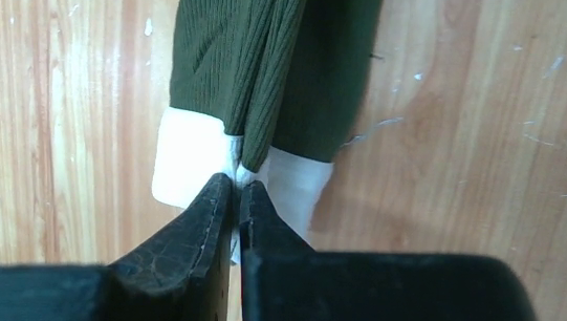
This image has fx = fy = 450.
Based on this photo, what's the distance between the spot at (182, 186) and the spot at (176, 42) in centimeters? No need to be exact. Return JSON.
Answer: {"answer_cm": 6}
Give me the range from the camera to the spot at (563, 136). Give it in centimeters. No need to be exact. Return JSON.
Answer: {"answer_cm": 14}
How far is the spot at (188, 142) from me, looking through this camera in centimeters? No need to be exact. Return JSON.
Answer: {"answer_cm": 18}
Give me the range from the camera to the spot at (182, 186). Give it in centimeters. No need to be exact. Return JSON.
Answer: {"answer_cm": 18}
